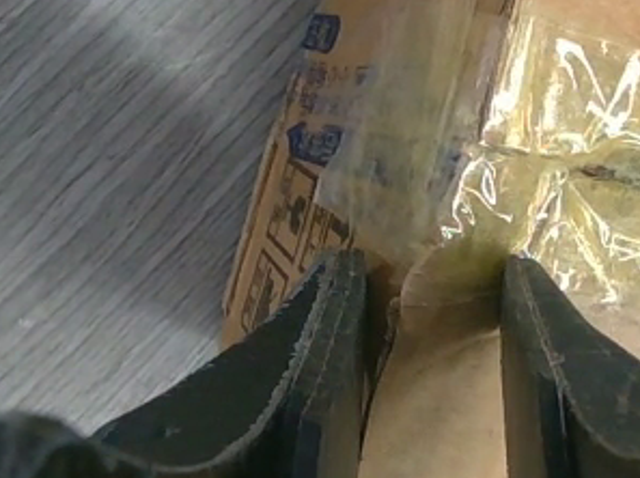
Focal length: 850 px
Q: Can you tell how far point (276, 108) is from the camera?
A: The depth is 21.4 centimeters.
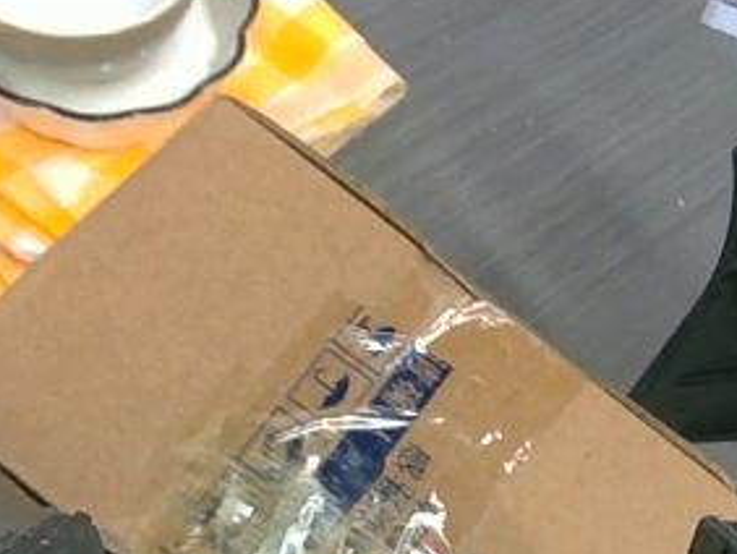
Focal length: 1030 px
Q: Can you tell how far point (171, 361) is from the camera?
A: The depth is 19.9 centimeters.
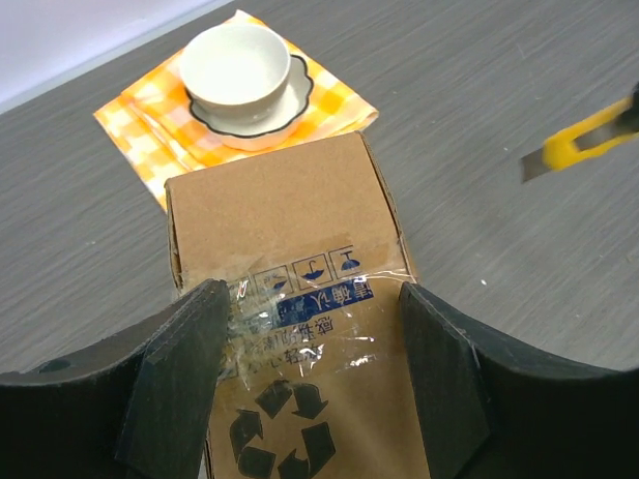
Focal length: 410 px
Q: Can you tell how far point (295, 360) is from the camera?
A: The depth is 14.5 centimeters.
